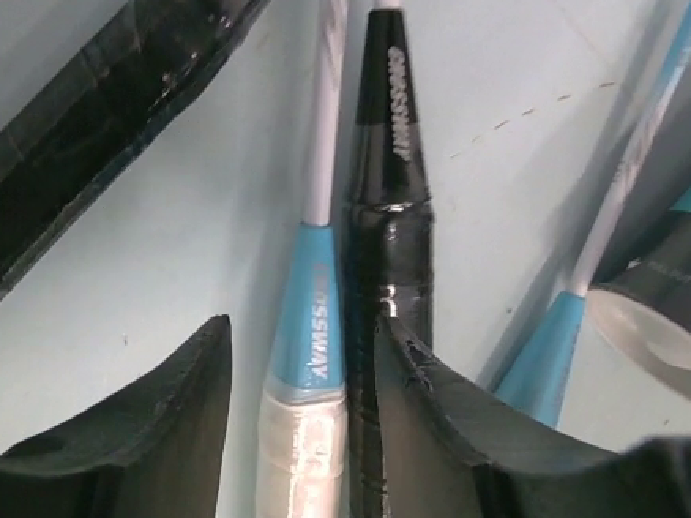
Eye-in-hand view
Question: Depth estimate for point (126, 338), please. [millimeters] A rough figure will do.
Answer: 171

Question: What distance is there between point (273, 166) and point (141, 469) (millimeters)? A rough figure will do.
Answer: 117

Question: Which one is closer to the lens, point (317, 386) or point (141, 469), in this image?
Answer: point (141, 469)

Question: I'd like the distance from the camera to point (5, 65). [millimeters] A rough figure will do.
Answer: 139

